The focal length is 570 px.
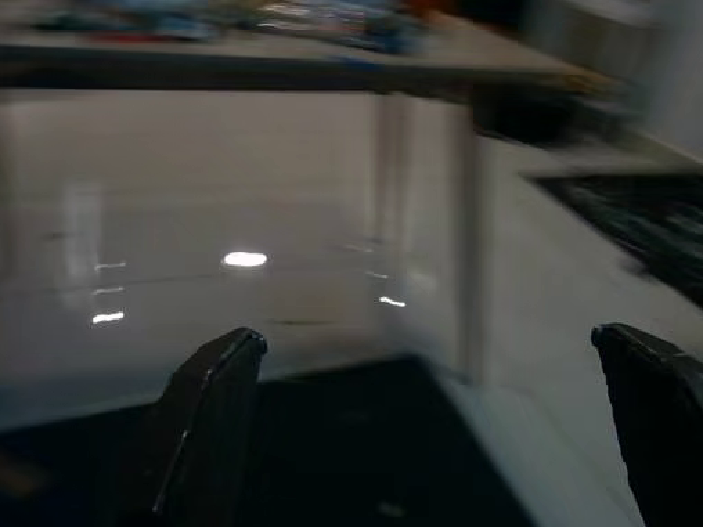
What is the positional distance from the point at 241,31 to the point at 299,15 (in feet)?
0.345

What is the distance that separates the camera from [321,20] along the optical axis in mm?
985

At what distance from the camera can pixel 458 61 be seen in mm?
939

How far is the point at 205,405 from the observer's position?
8.5 cm

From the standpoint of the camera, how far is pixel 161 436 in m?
0.079

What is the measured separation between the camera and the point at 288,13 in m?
0.994

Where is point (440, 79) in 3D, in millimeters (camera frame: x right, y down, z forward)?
(144, -298, 910)

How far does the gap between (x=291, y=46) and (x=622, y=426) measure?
910mm

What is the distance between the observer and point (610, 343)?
0.296 ft

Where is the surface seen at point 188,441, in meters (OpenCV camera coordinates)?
(-0.022, 0.024, 0.078)

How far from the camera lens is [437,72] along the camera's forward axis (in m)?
0.901

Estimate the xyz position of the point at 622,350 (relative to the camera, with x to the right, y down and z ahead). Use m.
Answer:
(0.043, 0.014, 0.088)

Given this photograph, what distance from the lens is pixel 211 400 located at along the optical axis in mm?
87

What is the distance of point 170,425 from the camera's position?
8.0 centimetres
